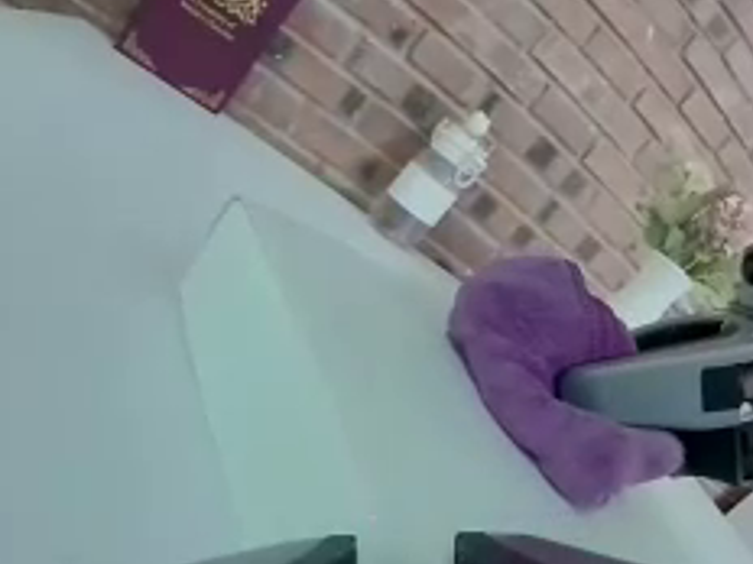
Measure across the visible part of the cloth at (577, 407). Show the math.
True size ≈ 11.9 cm
Endpoints: (499, 259), (622, 491)
Size in the image = √((622 - 499)² + (491 - 259)²) = 263 px
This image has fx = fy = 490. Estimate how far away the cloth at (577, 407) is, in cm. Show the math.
Distance from the camera = focal length · true size / size in the image = 490 · 11.9 / 263 = 22.2 cm
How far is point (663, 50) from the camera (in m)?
0.65
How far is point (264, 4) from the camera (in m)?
0.52
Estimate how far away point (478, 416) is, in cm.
17.8
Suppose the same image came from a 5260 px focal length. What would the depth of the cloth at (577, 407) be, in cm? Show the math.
Distance from the camera = focal length · true size / size in the image = 5260 · 11.9 / 263 = 238.0 cm
